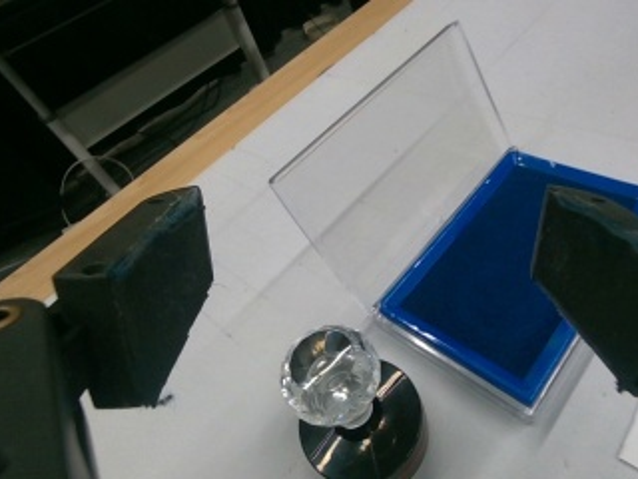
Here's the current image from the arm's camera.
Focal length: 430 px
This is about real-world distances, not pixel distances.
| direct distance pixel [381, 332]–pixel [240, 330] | 8.4cm |
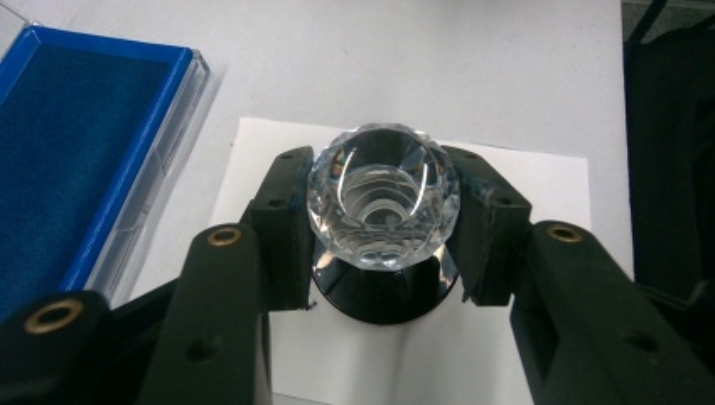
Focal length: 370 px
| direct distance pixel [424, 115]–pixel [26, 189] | 16.3cm |
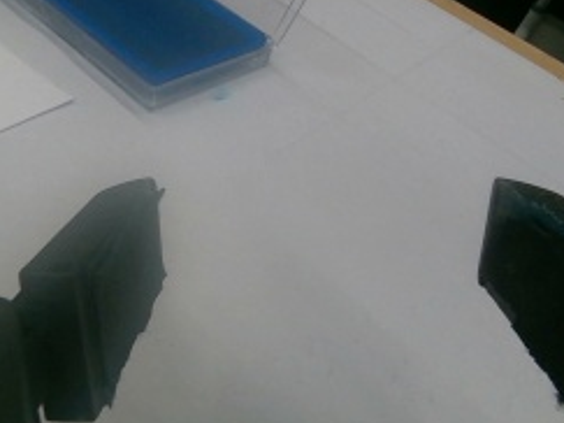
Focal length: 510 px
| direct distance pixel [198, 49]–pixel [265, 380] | 16.8cm |
